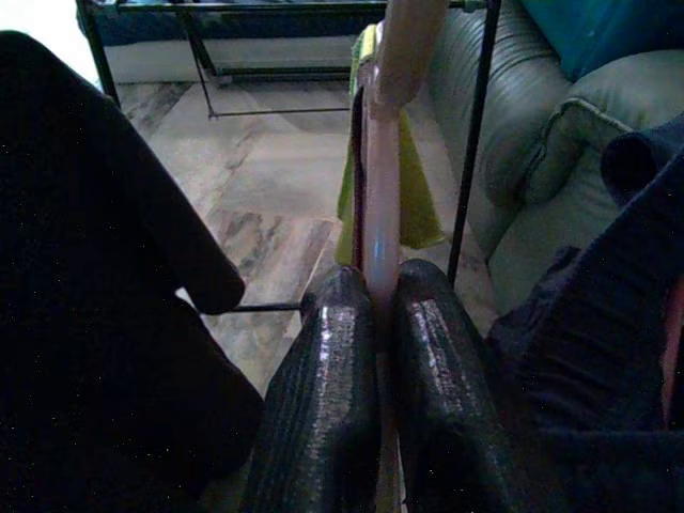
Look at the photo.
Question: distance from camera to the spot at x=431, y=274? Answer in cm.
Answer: about 8.5 centimetres

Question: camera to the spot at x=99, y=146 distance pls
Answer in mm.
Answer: about 329 millimetres

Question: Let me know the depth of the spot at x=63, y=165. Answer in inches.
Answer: about 11.6 inches

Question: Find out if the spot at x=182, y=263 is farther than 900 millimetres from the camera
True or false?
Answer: false

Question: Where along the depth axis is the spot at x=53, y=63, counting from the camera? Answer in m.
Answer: about 0.283 metres

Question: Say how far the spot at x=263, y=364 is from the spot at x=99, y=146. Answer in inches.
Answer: about 24.0 inches

